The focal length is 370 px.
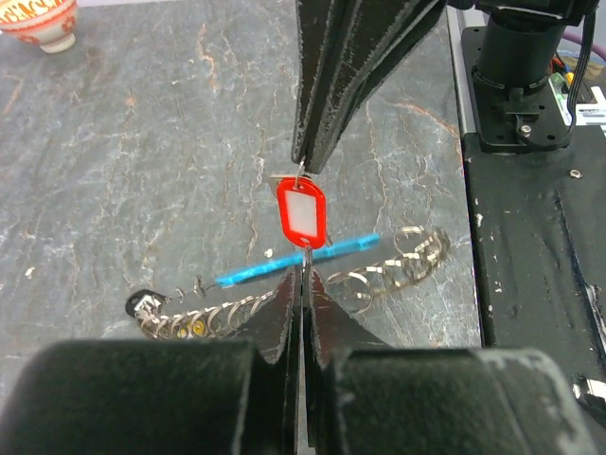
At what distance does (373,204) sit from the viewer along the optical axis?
0.30 m

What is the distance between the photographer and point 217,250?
29.5 centimetres

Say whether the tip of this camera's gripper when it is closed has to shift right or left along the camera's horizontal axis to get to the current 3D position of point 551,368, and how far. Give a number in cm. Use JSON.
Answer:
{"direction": "right", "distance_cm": 2.3}

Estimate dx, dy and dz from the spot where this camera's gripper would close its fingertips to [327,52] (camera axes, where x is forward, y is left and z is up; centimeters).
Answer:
(-3.8, -0.7, 7.2)

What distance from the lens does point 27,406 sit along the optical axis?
0.03 metres

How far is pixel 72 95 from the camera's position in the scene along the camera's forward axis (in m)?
0.46

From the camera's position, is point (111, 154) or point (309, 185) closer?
point (309, 185)

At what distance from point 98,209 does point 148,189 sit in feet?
0.16

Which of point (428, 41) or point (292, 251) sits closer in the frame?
point (292, 251)

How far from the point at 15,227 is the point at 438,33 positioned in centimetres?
49.6

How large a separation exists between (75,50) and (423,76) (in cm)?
49.2

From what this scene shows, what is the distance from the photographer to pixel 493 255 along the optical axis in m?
0.26

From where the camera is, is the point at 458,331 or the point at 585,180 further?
the point at 585,180

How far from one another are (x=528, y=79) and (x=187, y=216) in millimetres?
326

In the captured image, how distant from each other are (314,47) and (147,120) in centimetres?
35.4

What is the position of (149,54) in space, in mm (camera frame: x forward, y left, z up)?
(498, 216, 236)

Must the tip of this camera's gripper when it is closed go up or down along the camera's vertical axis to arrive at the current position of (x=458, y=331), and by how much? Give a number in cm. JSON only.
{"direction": "down", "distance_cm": 4.7}

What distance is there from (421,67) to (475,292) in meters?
0.27

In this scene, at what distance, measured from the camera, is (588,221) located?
0.868 ft

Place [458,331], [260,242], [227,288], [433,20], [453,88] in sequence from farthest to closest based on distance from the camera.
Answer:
[453,88] > [260,242] > [227,288] > [458,331] > [433,20]

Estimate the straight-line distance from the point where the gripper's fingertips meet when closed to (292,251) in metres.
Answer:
0.14

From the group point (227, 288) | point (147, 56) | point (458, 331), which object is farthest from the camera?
point (147, 56)

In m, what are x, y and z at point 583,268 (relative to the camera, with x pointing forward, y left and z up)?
(0.244, -0.183, -0.027)

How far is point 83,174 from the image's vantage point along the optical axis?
0.37 m

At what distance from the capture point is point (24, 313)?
28.3 centimetres

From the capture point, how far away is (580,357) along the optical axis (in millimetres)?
216

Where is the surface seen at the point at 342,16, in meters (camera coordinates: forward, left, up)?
(0.104, -0.009, 0.060)
